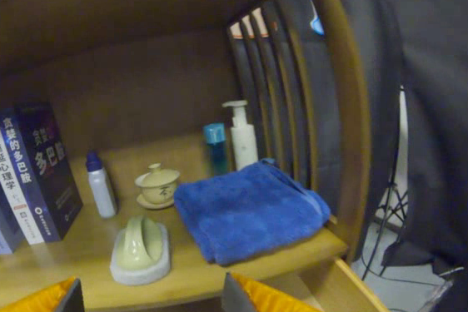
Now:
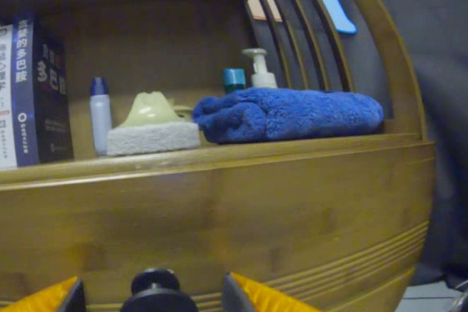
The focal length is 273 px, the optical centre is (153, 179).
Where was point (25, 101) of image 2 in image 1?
[36, 199]
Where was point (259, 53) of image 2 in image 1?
[238, 106]
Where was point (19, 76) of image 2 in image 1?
[24, 178]
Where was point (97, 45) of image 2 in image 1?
[82, 100]
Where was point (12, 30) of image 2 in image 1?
[0, 129]
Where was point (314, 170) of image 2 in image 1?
hidden
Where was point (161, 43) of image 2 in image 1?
[144, 91]
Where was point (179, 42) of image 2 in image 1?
[161, 88]
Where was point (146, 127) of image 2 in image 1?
[135, 272]
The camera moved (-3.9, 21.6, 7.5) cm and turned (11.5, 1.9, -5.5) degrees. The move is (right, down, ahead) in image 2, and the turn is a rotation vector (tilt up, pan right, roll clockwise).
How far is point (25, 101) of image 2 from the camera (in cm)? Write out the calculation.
In image 1: (36, 199)
Lens distortion: too large to triangulate
Estimated depth ≈ 32.3 cm
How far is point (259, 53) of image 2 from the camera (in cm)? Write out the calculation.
In image 1: (238, 106)
Lens distortion: too large to triangulate
Estimated depth ≈ 40.7 cm
